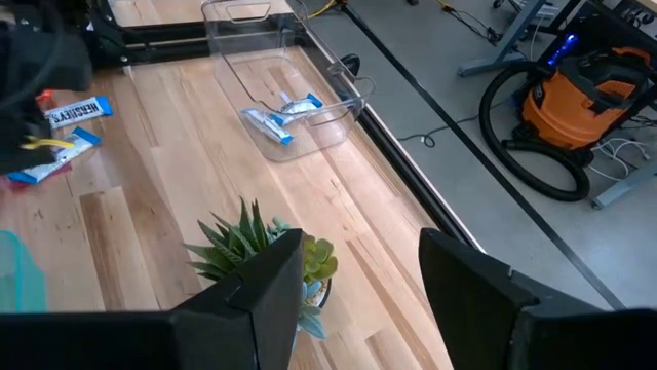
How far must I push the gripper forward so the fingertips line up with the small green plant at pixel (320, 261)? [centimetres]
18.3

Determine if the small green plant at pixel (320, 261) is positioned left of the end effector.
Yes

